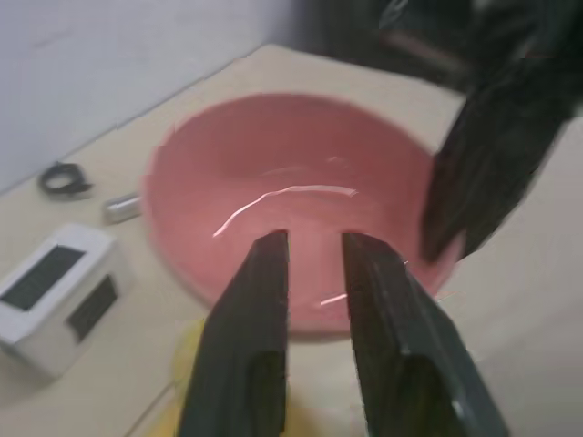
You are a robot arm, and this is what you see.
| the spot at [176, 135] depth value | 0.17 m |
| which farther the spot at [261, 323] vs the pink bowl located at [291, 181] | the pink bowl located at [291, 181] |
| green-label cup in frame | no |
